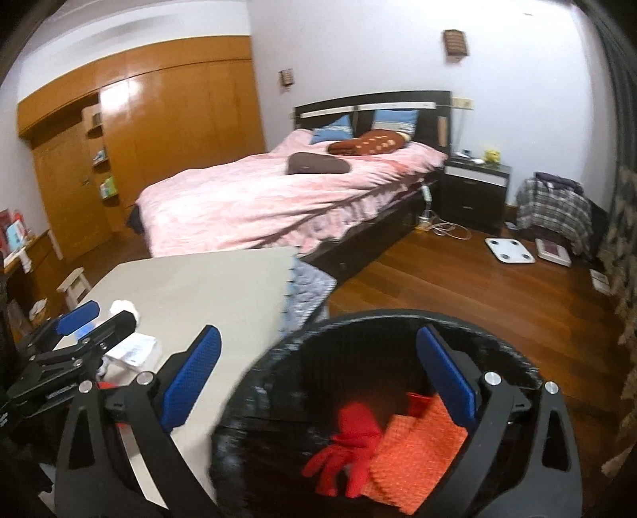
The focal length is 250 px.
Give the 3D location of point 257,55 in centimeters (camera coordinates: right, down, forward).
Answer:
(-92.2, -307.0, 257.9)

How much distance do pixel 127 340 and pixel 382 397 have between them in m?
0.378

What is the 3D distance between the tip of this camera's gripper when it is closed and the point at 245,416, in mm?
123

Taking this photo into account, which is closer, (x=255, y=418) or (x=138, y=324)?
(x=255, y=418)

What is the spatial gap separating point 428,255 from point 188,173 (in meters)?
1.912

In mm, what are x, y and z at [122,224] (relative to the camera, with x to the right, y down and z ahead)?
(-2597, -494, 2415)

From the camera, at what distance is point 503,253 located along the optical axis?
1192mm

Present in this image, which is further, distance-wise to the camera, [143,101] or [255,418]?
[143,101]

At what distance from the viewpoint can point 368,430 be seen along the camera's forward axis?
0.271 meters

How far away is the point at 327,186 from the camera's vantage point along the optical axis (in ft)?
3.226

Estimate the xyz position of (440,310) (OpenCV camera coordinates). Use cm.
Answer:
(51.7, 21.1, 93.8)

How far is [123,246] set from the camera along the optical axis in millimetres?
2217

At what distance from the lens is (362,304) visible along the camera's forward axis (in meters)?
1.042

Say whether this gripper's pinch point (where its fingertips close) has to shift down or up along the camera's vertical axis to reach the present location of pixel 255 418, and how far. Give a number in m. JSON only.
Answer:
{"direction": "down", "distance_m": 0.102}

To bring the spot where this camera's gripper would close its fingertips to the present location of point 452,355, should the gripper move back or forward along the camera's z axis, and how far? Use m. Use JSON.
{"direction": "back", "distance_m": 0.050}

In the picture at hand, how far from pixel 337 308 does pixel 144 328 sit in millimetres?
815

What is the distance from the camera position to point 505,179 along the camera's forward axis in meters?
1.170

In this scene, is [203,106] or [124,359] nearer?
[124,359]

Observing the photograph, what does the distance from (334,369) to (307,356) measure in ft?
0.159

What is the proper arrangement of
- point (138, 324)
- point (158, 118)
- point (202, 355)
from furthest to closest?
point (158, 118), point (138, 324), point (202, 355)

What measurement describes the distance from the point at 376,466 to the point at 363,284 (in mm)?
966

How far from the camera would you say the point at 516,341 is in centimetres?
69.9

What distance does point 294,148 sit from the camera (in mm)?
2249

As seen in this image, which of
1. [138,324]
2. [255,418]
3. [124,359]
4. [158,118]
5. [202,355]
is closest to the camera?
[202,355]

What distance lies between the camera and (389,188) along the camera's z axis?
1.252 metres

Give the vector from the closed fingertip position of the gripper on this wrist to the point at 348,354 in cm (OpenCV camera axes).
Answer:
(3.5, 8.1, 16.2)

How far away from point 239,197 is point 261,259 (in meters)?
0.472
